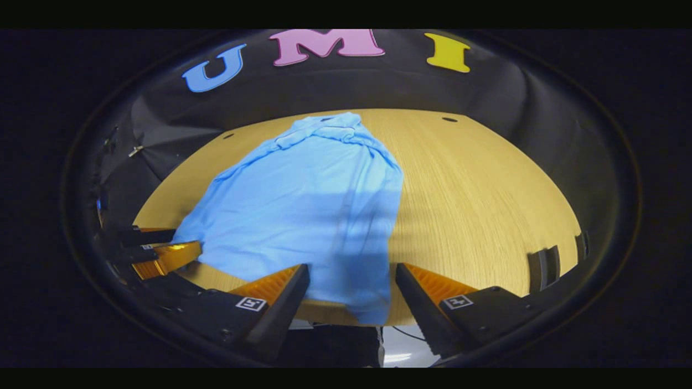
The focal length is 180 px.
Is pixel [379, 224] more remote from the camera than pixel [477, 96]?
[a] Yes
[b] No
=> b
need distance pixel [475, 227] to pixel [441, 226]
[a] 1.1 in
[b] 2.1 in
=> b
Along the viewing direction, how far away is pixel [441, 216]?
[a] 13.6 in
[b] 8.0 in
[c] 38.7 in
[d] 22.9 in
=> b
Next, the distance between pixel [355, 151] and pixel [379, 224].
[a] 4.9 in
[b] 8.0 in
=> b
Is the distance from the camera to pixel [355, 151] smaller than the distance from the camera to pixel [441, 226]?
[a] Yes
[b] No
=> b
Find the depth of pixel [475, 227].
[a] 12.6 in
[b] 4.1 in
[c] 22.1 in
[d] 7.2 in
=> d
I'm checking: pixel [232, 117] further than 40 in from the camera?
[a] Yes
[b] No
=> b
